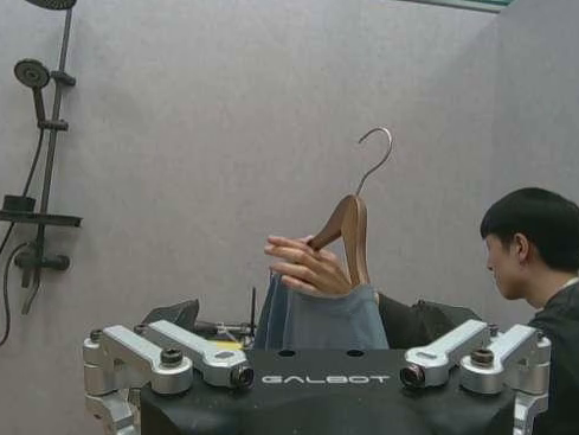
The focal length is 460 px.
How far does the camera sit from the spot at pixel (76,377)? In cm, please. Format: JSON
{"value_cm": 171}
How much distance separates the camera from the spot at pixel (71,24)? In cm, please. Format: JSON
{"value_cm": 185}
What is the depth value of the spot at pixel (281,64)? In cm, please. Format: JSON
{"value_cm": 194}
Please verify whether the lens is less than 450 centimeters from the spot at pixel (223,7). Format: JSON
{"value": true}
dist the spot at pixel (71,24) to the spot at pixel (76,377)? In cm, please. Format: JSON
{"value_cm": 139}
